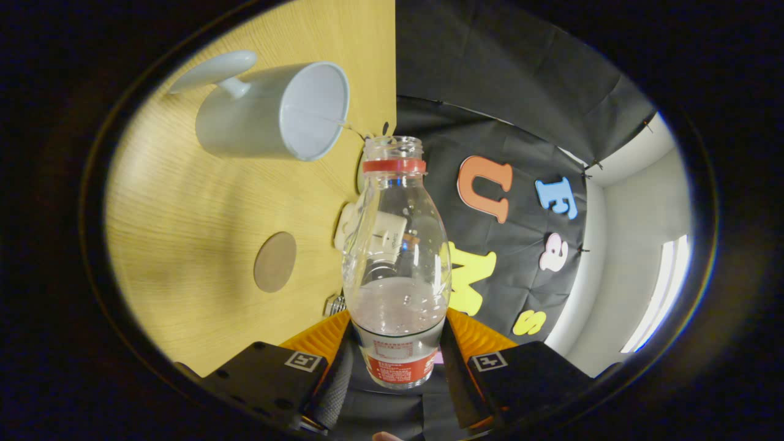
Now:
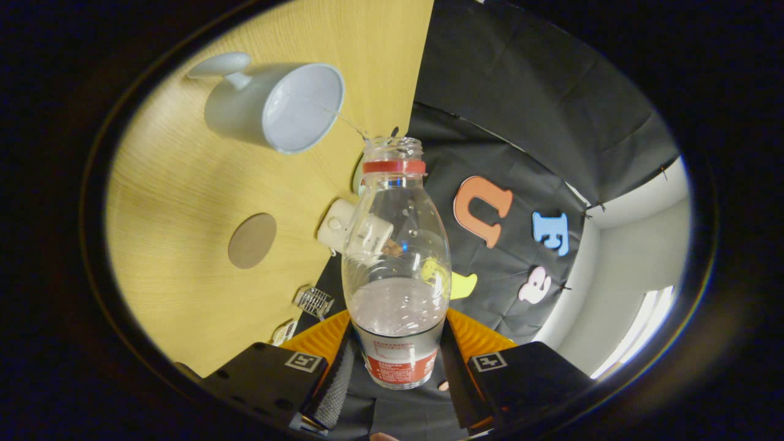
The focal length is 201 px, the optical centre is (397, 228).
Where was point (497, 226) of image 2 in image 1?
[504, 201]
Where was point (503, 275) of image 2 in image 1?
[520, 248]
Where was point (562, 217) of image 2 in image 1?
[564, 180]
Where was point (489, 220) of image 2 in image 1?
[495, 196]
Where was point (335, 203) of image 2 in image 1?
[345, 208]
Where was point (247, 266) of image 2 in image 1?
[275, 288]
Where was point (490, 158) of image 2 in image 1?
[482, 137]
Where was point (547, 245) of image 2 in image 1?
[556, 210]
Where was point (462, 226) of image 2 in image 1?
[471, 207]
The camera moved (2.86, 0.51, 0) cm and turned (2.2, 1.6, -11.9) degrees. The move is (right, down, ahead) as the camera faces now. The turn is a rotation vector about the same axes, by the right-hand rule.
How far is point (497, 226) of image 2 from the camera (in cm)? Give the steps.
Match in image 1: (504, 201)
Lens distortion: too large to triangulate
Estimated depth ~ 90.9 cm
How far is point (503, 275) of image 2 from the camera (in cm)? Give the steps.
Match in image 1: (520, 248)
Lens distortion: too large to triangulate
Estimated depth ~ 89.9 cm
